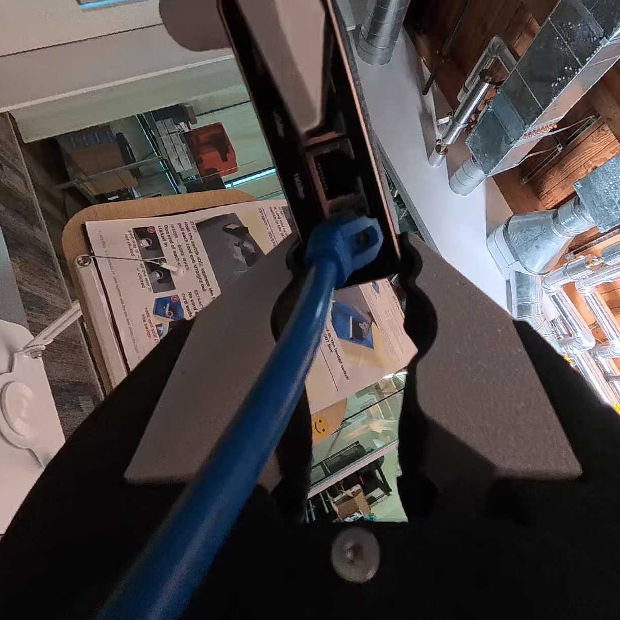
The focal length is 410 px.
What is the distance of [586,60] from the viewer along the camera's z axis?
5.185ft

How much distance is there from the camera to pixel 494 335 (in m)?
0.086

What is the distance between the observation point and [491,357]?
0.082 meters

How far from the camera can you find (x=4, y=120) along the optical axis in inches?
117.39

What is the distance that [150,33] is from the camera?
3.039 meters

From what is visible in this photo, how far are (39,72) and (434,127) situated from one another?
2.878 m

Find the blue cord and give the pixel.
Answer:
(243, 415)

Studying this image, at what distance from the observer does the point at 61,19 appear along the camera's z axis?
9.230 ft

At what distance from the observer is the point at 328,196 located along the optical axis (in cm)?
11.0

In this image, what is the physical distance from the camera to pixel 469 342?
86mm

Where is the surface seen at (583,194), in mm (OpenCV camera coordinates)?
(1494, -629, 1990)

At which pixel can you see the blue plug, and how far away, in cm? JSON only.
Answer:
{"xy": [344, 240], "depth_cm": 10.0}

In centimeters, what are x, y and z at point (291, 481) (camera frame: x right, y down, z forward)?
(-0.2, 3.0, 7.7)

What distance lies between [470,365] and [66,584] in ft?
0.228
